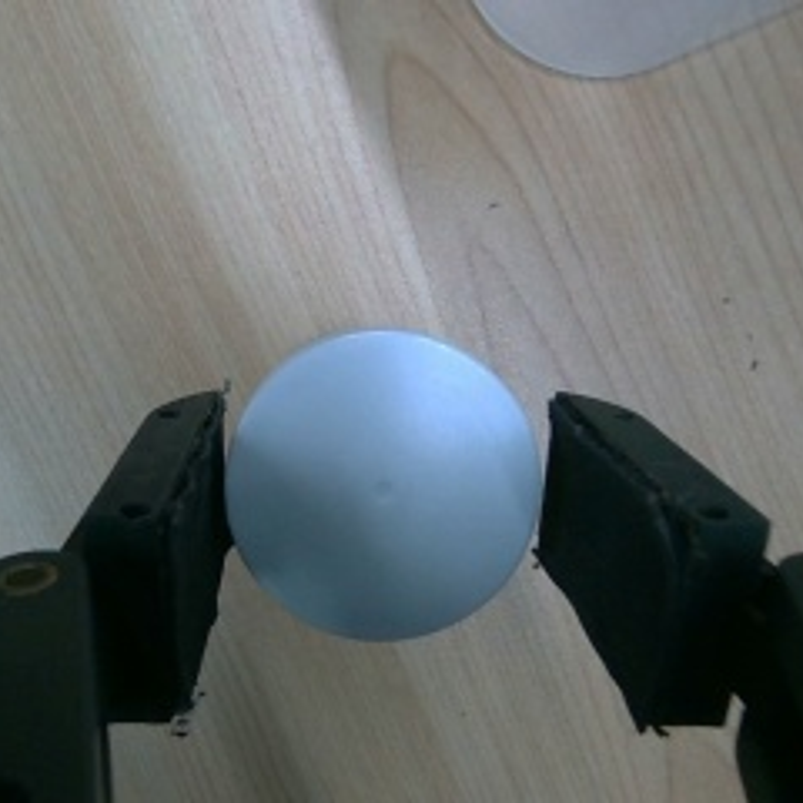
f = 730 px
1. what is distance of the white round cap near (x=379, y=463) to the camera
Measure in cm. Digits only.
8.4
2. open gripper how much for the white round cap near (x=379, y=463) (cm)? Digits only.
3.7
